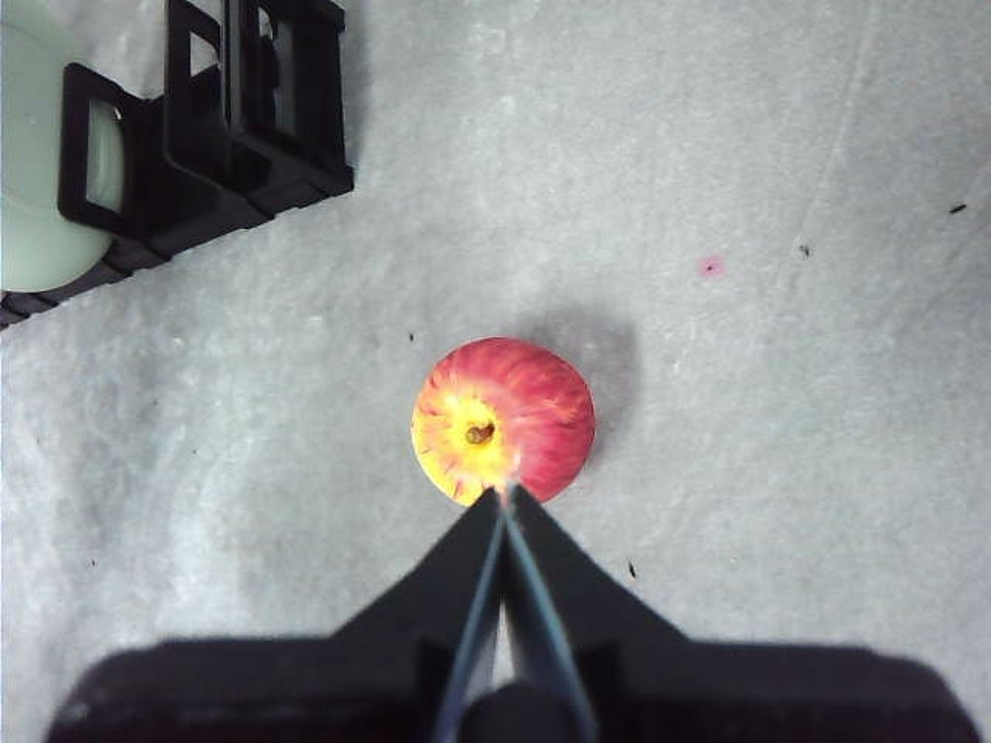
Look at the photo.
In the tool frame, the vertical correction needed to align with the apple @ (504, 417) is 4 cm down.
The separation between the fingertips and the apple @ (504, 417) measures 14 cm.
